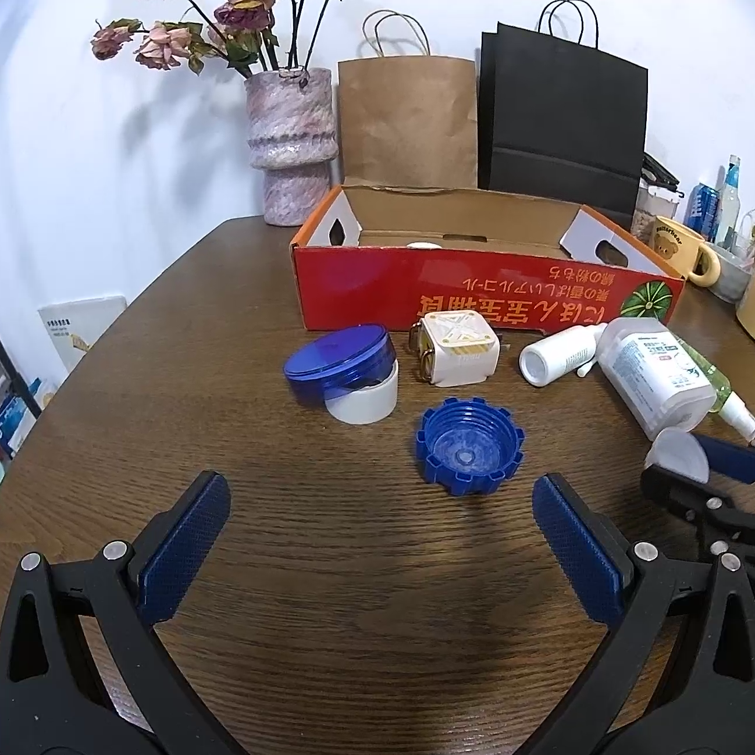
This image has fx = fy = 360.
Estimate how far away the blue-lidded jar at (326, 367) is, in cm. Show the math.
Actual size ≈ 6.1 cm
Edges: (287, 380), (393, 345)
Apparent size = √((393 − 287)² + (380 − 345)²) = 112 px
Distance = focal length × actual size / apparent size = 360 × 6.1 / 112 = 19.6 cm
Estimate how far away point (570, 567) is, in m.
0.08
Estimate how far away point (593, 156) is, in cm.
38.1
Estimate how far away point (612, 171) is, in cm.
38.8
